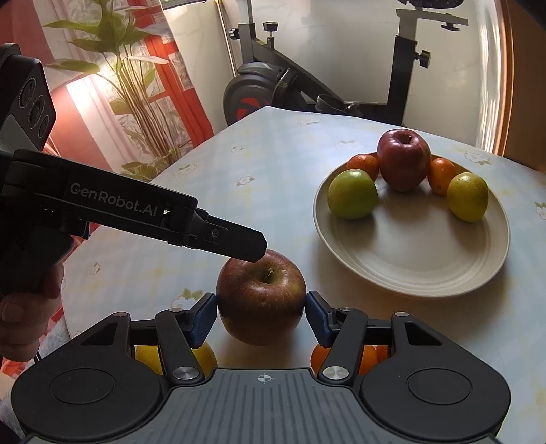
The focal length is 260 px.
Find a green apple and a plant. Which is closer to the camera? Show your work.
Green apple: at (353, 198), depth ≈ 21.1 cm
Plant: at (133, 85), depth ≈ 58.7 cm
Compare the depths: 21.1 < 58.7
Closer: green apple
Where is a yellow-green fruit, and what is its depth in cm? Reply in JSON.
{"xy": [467, 195], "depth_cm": 17.1}
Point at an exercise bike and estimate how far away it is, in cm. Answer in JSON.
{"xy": [270, 79], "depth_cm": 81.9}
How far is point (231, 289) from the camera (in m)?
0.12
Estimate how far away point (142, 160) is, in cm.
71.0
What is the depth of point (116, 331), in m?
0.07
